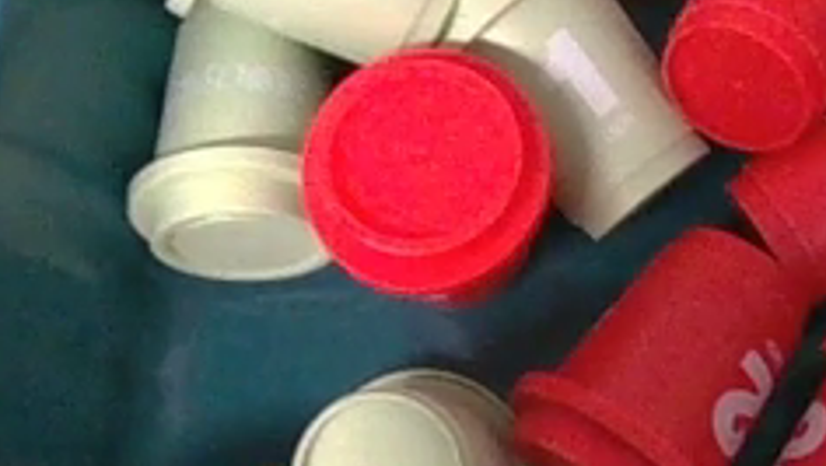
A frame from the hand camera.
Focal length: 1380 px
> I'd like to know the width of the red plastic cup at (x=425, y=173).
About 3.6 centimeters.
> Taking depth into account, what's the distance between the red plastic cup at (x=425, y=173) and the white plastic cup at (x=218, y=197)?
About 3.5 centimeters.
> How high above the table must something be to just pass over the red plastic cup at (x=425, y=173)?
About 4.5 centimeters.
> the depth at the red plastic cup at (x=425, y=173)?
About 19.7 centimeters.
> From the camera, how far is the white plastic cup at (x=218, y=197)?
About 21.0 centimeters.
